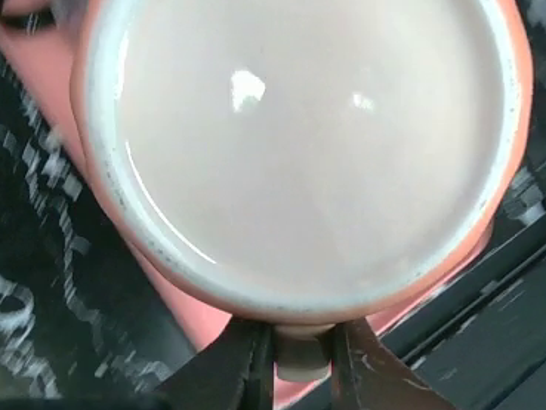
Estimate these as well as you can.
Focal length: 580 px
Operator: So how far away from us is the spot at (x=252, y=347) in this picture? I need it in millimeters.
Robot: 102 millimeters
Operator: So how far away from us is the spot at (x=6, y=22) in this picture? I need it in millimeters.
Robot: 335 millimeters
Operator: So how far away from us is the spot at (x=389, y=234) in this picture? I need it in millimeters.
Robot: 96 millimeters
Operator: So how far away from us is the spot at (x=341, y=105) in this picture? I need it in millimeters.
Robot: 92 millimeters
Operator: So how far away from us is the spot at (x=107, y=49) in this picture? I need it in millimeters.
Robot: 90 millimeters
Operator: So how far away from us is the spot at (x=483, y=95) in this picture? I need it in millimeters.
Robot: 92 millimeters
